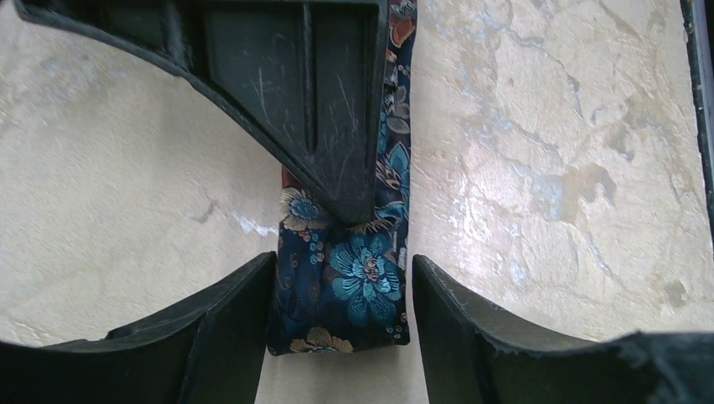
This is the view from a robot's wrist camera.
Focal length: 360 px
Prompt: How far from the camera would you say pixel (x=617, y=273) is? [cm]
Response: 18.0 cm

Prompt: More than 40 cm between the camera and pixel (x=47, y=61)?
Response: no

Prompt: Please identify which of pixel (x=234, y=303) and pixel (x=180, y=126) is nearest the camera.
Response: pixel (x=234, y=303)

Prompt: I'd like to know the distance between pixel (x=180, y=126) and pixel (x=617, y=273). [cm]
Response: 22.9 cm

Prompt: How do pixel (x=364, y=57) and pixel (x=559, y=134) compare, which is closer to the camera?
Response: pixel (x=364, y=57)

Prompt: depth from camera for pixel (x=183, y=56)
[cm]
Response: 10.2 cm

